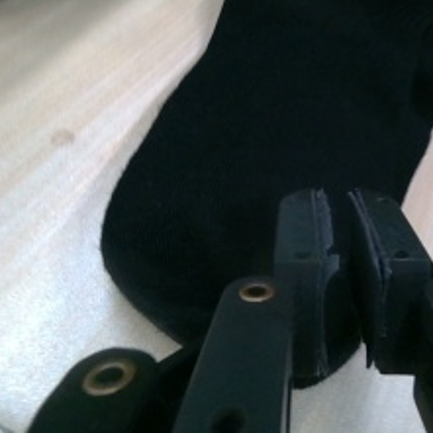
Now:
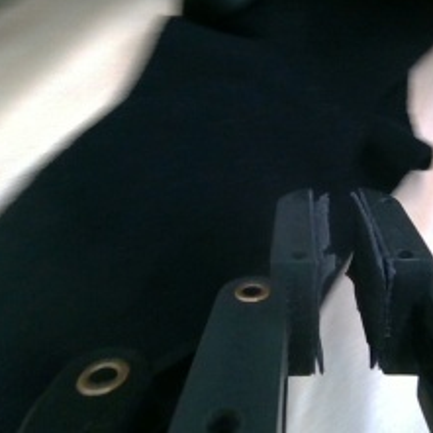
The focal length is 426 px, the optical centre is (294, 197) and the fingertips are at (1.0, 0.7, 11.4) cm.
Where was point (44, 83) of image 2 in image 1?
[95, 30]
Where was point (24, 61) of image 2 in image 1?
[77, 12]
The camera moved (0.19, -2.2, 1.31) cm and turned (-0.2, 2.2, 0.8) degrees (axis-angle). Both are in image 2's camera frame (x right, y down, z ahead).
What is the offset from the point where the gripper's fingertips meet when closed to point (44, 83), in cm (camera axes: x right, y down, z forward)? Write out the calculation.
Match in image 1: (95, 30)
Lens distortion: small
With the camera's turn undone = (95, 30) rotated by (0.2, -2.2, -0.8) degrees = (72, 28)
Disparity in y = 28 - 83 = -55 px
Pixels from centre = 28 - 197 = -169 px
Depth = (focal length * move down - pixels from centre * move ahead) / disparity = (426 * (-2.2) - (-169) * 1.31) / (-55) = (-937.2 - (-221.39)) / (-55) = -715.81 / (-55) = 13.0 cm
Right of the camera = (x - centre x) * depth / focal length = (44 - 294) * 13.0 / 426 = -7.6 cm
Down from the camera = (y - centre y) * depth / focal length = (83 - 197) * 13.0 / 426 = -3.5 cm
From the fingertips = (right, down, depth) - fingertips = (-7.6, -3.5, 13.0) - (1.0, 0.7, 11.4) = (-8.6, -4.2, 1.6) cm
Between the fingers? no
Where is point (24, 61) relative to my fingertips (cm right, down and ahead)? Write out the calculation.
Match in image 1: (77, 12)
Lens distortion: small
With the camera's turn undone = (77, 12) rotated by (0.2, -2.2, -0.8) degrees = (53, 10)
Disparity in y = 10 - 61 = -51 px
Pixels from centre = 10 - 197 = -187 px
Depth = (focal length * move down - pixels from centre * move ahead) / disparity = (426 * (-2.2) - (-187) * 1.31) / (-51) = (-937.2 - (-244.97)) / (-51) = -692.23 / (-51) = 13.6 cm
Right of the camera = (x - centre x) * depth / focal length = (24 - 294) * 13.6 / 426 = -8.6 cm
Down from the camera = (y - centre y) * depth / focal length = (61 - 197) * 13.6 / 426 = -4.3 cm
From the fingertips = (right, down, depth) - fingertips = (-8.6, -4.3, 13.6) - (1.0, 0.7, 11.4) = (-9.6, -5.0, 2.2) cm
Between the fingers? no
